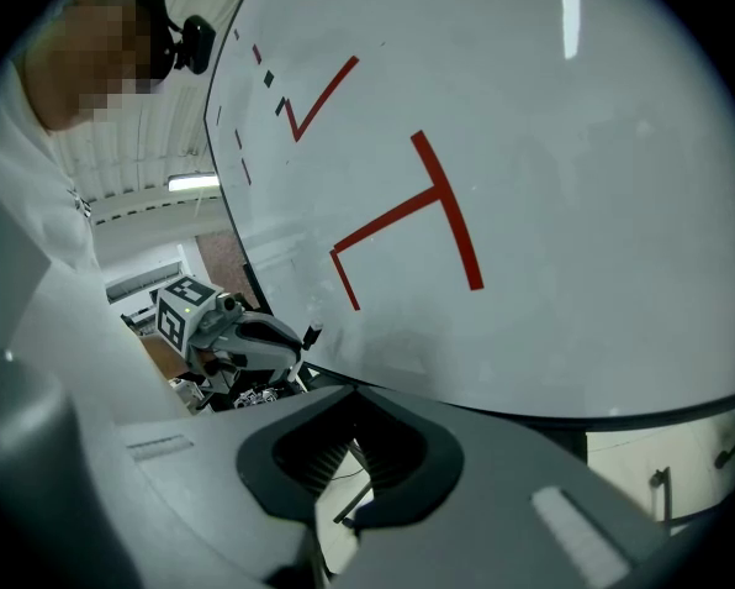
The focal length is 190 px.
[request] How far does the camera sit from the whiteboard at pixel (517,222) in centimeters? Just the number.
[reply] 9.6
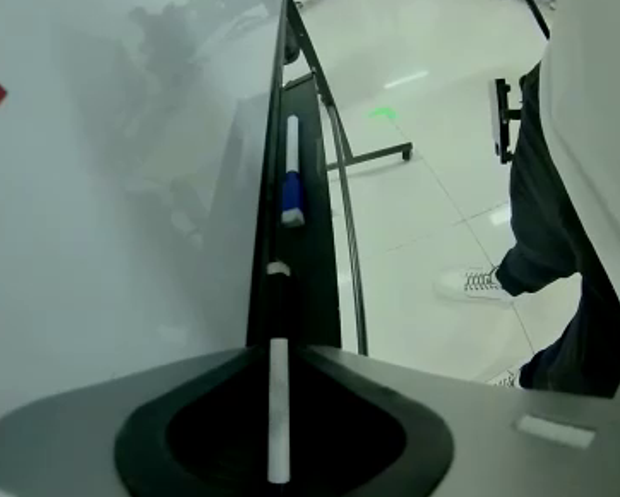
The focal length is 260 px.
[request] How far does the camera sit from the thin white strip at pixel (280,410) in centimeters? Just the number.
[reply] 10.7
